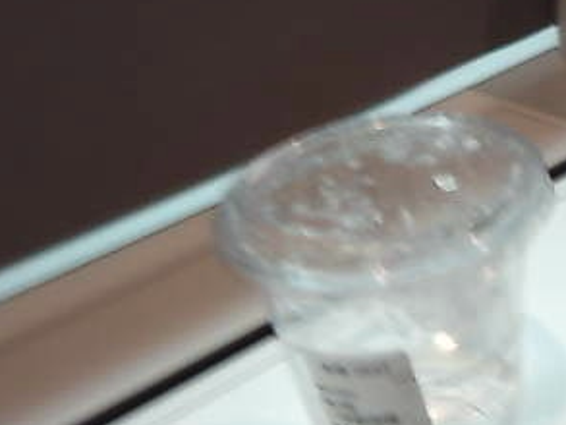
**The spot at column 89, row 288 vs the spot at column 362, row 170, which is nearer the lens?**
Of the two, the spot at column 89, row 288 and the spot at column 362, row 170, the one nearest the camera is the spot at column 362, row 170.

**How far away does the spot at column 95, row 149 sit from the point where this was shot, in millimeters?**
The camera is separated from the spot at column 95, row 149 by 471 millimetres.

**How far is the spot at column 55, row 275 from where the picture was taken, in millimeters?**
The spot at column 55, row 275 is at a depth of 488 millimetres.

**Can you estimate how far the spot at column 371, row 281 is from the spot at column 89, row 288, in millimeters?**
The distance separating the spot at column 89, row 288 and the spot at column 371, row 281 is roughly 283 millimetres.

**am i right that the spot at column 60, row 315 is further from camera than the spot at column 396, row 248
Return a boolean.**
true

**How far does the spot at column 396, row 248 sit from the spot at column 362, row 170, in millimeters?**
The direct distance between the spot at column 362, row 170 and the spot at column 396, row 248 works out to 40 millimetres.

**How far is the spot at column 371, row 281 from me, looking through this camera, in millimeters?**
From the viewpoint of this photo, the spot at column 371, row 281 is 213 millimetres away.

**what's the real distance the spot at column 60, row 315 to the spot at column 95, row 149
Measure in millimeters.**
The spot at column 95, row 149 lies at a distance from the spot at column 60, row 315 of about 87 millimetres.

